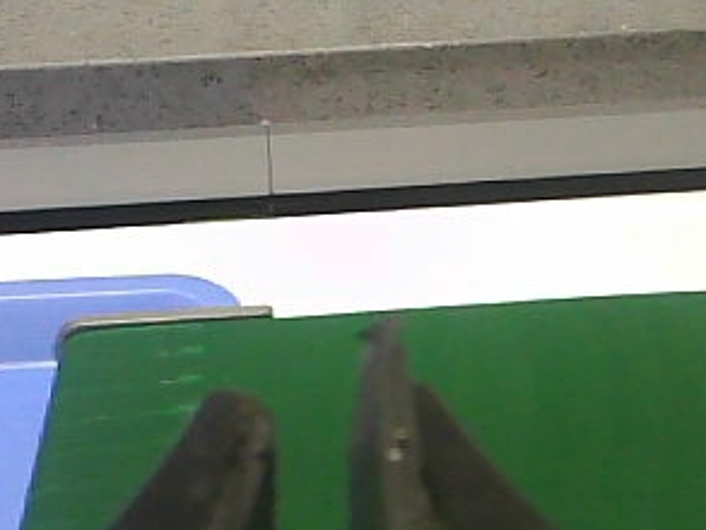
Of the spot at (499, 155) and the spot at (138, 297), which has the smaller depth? The spot at (138, 297)
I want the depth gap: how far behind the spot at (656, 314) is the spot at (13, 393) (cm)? 7.6 cm
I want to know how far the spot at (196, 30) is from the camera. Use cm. 58.7 cm
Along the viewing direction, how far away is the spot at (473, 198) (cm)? 62.3 cm
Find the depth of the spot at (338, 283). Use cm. 56.9 cm
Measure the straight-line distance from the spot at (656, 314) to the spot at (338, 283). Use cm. 18.0 cm
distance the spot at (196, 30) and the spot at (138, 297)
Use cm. 15.1 cm
